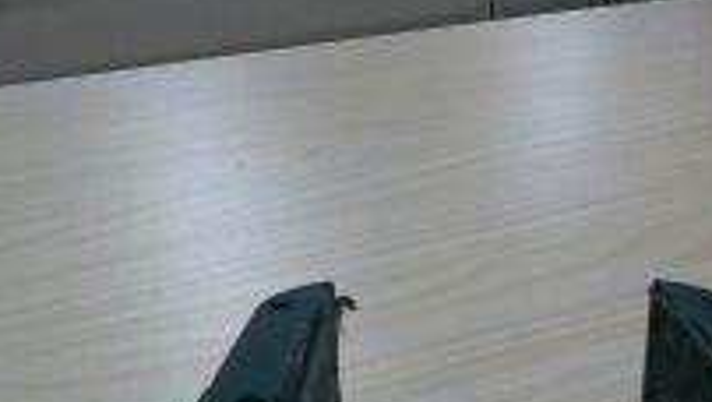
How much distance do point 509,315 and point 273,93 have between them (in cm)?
27.7

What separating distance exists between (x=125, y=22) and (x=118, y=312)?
1.42 metres

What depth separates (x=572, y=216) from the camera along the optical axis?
0.29 meters

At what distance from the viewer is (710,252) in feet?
0.85

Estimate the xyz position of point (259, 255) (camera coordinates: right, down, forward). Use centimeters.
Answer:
(-3.5, 2.1, 28.6)

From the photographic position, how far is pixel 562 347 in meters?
0.22

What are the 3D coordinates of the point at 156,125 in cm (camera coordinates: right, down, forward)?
(-10.6, -4.0, 43.4)

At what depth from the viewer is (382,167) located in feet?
1.16

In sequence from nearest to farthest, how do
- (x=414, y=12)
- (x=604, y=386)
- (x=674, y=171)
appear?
1. (x=604, y=386)
2. (x=674, y=171)
3. (x=414, y=12)

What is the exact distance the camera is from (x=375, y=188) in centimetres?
33.3

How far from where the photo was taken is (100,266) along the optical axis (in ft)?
0.95

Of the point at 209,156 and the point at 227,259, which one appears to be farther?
the point at 209,156

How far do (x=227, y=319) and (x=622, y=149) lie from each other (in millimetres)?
207

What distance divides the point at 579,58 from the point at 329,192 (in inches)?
9.86

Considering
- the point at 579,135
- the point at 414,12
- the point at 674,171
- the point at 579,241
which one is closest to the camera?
the point at 579,241

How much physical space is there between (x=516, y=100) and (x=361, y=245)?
0.18m

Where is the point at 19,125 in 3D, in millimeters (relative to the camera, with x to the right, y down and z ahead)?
(-186, -41, 454)

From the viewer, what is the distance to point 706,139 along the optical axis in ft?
1.18

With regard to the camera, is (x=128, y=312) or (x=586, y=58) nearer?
(x=128, y=312)

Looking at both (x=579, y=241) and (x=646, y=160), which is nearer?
(x=579, y=241)

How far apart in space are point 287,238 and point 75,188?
0.12 m

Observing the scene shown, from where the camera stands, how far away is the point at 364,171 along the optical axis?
1.158 ft

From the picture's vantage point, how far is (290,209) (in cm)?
32.0
